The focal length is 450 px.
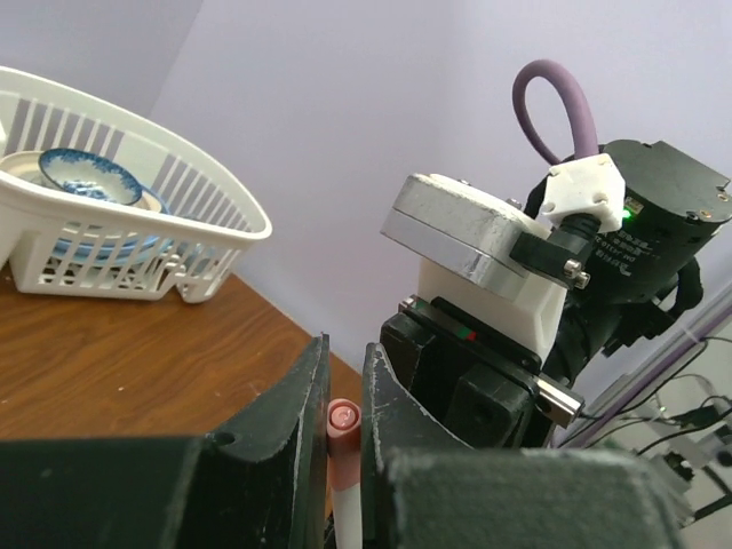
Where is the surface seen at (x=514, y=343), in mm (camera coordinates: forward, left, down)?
(164, -52, 24)

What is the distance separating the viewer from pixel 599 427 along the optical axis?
791 mm

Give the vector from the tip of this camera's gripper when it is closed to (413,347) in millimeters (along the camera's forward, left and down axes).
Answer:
(24, -24, 2)

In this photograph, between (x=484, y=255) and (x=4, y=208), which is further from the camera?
(x=4, y=208)

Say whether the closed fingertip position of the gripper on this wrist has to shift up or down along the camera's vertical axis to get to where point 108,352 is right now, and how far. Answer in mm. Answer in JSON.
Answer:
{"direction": "down", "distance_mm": 64}

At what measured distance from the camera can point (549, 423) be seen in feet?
0.57

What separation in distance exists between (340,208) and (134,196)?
350 millimetres

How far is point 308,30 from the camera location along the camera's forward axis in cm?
77.2

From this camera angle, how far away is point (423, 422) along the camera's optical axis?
0.270ft

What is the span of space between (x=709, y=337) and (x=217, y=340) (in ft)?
2.54

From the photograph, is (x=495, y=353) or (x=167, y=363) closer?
(x=495, y=353)

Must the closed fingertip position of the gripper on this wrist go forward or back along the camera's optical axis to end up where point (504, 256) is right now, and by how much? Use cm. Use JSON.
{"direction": "back", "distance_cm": 2.1}

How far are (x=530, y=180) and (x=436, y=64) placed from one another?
0.808 ft

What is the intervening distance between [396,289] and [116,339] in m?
0.47

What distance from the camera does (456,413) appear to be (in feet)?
0.54

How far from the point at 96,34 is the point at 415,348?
78.7cm

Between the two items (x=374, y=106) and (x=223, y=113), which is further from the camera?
(x=223, y=113)

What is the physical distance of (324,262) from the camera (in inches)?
34.25

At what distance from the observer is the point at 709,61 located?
63.7cm

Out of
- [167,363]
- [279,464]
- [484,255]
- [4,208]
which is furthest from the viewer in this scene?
[167,363]

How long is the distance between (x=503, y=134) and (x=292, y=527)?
753 mm

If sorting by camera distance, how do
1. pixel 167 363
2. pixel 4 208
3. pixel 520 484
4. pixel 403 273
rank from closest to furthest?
pixel 520 484
pixel 4 208
pixel 167 363
pixel 403 273

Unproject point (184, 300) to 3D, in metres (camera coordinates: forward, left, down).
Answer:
(0.685, 0.291, 0.034)

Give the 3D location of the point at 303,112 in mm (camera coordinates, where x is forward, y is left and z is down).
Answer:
(809, 127, -301)

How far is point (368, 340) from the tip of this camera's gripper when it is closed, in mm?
744

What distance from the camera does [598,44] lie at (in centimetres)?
66.6

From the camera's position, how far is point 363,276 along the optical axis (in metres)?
0.86
